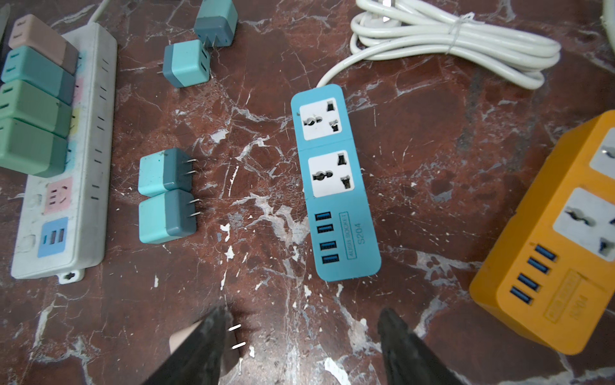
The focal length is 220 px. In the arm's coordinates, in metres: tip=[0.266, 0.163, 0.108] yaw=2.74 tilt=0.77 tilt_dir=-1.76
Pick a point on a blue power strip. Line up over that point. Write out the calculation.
Blue power strip: at (344, 242)
Spot straight below the gripper: (324, 290)
Offset right in the picture ≈ 0.020 m
Offset up in the picture ≈ 0.036 m
Picture right, in the arm's axes = (cos(yaw), sin(yaw)) = (cos(2.74), sin(2.74)) = (-0.920, 0.391)
Picture up, in the arm's axes = (-sin(yaw), cos(yaw)) = (-0.391, -0.920)
Move = offset right × picture right + offset up × picture up = 0.020 × (-0.920, 0.391) + 0.036 × (-0.391, -0.920) = (-0.032, -0.025) m
New position = tip + move = (0.266, 0.163) + (-0.032, -0.025) = (0.234, 0.138) m
Length of the move = √((-0.032)² + (-0.025)²) = 0.041 m
Lined up to begin with (within 0.02 m)? 0.041 ≥ 0.02, so no
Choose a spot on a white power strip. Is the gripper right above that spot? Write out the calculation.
White power strip: at (62, 221)
Spot straight below the gripper: (324, 290)
Offset right in the picture ≈ -0.265 m
Offset up in the picture ≈ 0.058 m
Picture right, in the arm's axes = (cos(yaw), sin(yaw)) = (cos(2.74), sin(2.74)) = (-0.920, 0.391)
Picture up, in the arm's axes = (-sin(yaw), cos(yaw)) = (-0.391, -0.920)
Move = offset right × picture right + offset up × picture up = -0.265 × (-0.920, 0.391) + 0.058 × (-0.391, -0.920) = (0.221, -0.157) m
New position = tip + move = (0.266, 0.163) + (0.221, -0.157) = (0.487, 0.006) m
Length of the move = √(0.221² + (-0.157)²) = 0.271 m
Lined up (within 0.02 m)? 0.271 ≥ 0.02, so no
